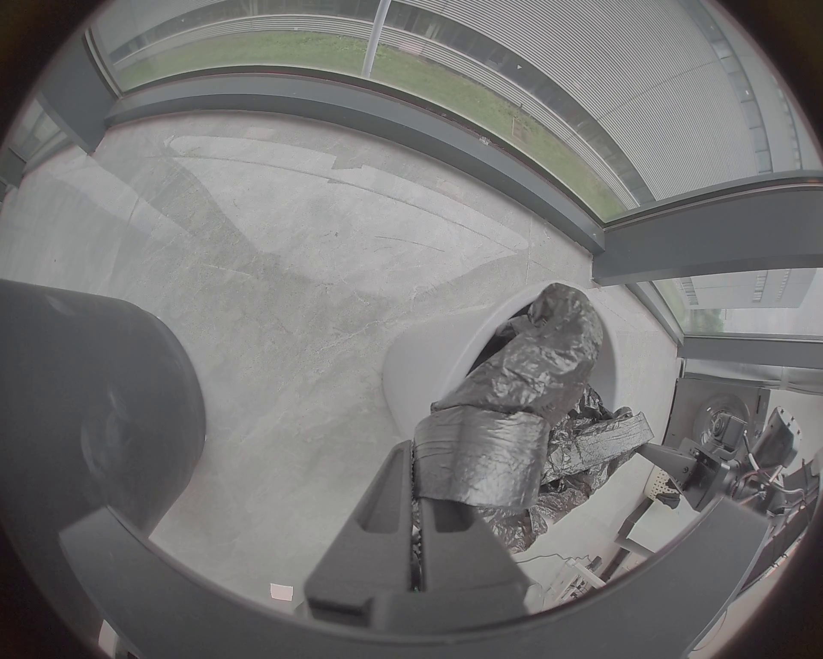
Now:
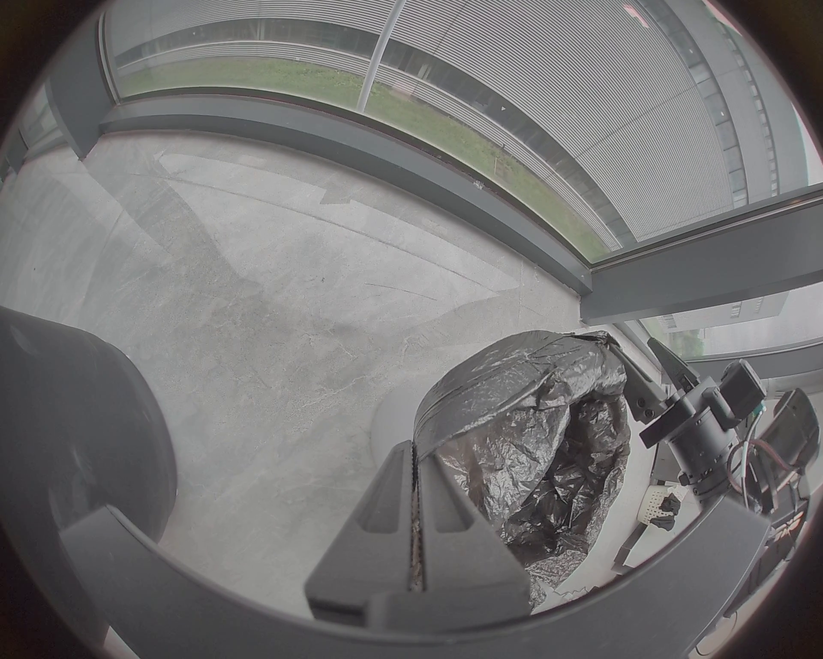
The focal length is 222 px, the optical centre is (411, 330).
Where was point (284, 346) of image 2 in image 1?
[303, 295]
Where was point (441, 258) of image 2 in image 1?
[449, 212]
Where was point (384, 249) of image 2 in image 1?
[393, 205]
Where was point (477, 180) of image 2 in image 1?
[485, 137]
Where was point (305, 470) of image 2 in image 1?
[323, 408]
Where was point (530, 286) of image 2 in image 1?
[539, 242]
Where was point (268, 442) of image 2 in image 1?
[289, 384]
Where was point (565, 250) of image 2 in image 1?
[576, 207]
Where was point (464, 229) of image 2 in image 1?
[471, 184]
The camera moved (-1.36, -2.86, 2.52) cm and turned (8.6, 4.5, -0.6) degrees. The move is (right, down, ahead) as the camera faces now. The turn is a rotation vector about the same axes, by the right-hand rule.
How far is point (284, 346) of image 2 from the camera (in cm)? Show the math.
Match in image 1: (303, 295)
Lens distortion: too large to triangulate
Depth ~ 26.9 cm
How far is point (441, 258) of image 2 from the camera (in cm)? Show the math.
Match in image 1: (449, 212)
Lens distortion: too large to triangulate
Depth ~ 38.1 cm
